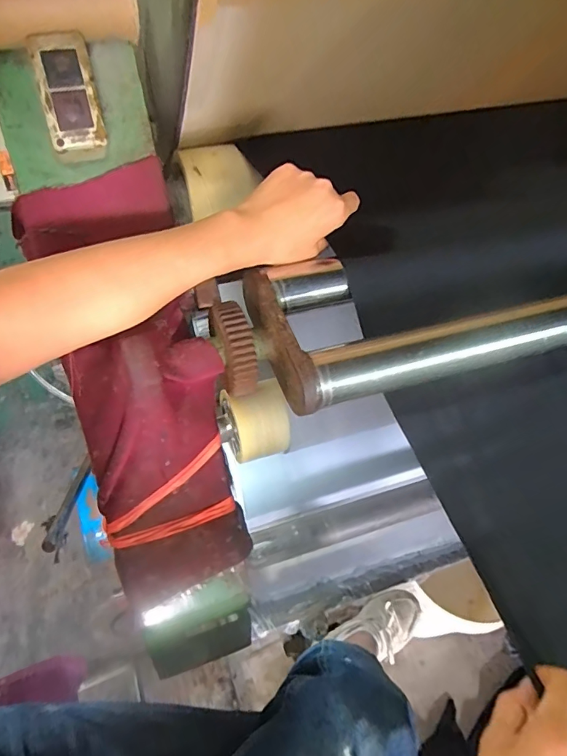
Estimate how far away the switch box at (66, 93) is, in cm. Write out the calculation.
Edges: (52, 35), (83, 152)
Real size ≈ 9.2 cm
Size in pixels = √((83 − 52)² + (152 − 35)²) = 121 px
Focal length ≈ 450 px
Distance = focal length × real size / size in pixels = 450 × 9.2 / 121 = 34.2 cm
